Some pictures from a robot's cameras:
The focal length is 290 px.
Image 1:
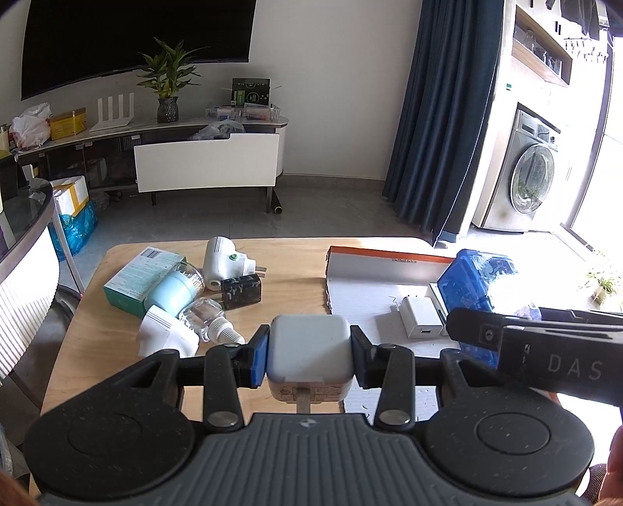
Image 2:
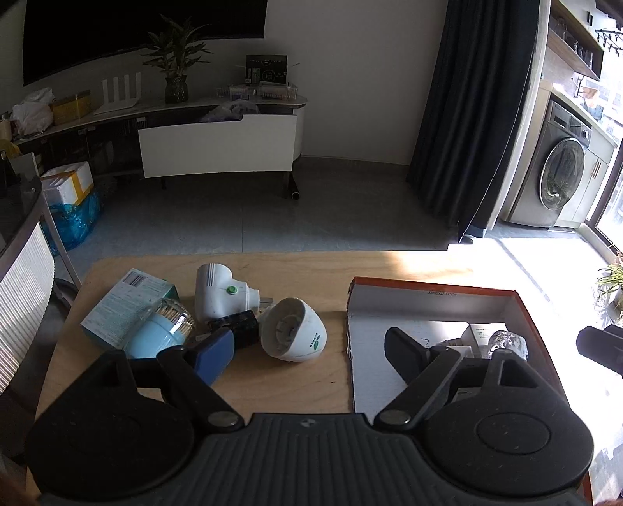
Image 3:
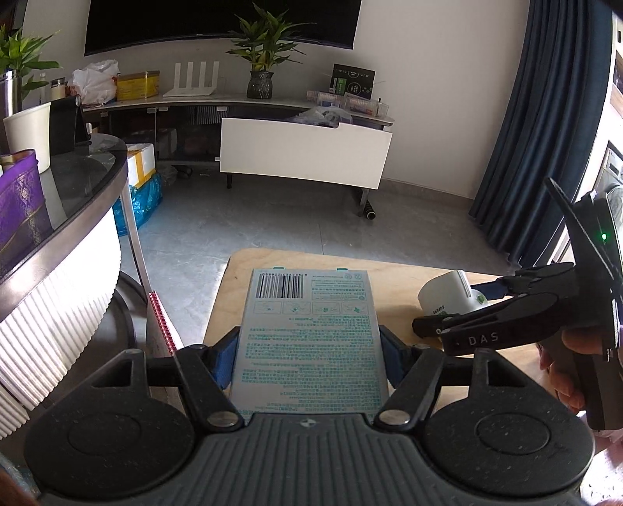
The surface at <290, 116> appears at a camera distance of 95.0 centimetres.
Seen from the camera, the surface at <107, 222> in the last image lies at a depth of 39.2 centimetres.
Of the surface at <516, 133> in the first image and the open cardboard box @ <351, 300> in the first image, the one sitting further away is the surface at <516, 133> in the first image.
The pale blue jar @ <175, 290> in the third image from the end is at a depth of 28.4 centimetres.
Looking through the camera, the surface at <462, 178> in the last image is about 142.3 centimetres away.
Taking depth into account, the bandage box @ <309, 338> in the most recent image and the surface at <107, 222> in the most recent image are 43.6 centimetres apart.
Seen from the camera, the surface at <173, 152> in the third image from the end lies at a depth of 95.5 centimetres.
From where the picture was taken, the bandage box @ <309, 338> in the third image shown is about 13.0 centimetres away.
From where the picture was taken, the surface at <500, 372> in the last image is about 7.6 centimetres away.
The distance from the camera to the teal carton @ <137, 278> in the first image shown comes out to 30.3 centimetres.
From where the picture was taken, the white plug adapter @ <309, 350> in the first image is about 12.1 centimetres away.
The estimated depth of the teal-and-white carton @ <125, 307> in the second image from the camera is 24.9 centimetres.
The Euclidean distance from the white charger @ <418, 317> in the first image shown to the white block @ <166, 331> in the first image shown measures 26.3 centimetres.
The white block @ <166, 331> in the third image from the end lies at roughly 23.0 centimetres from the camera.
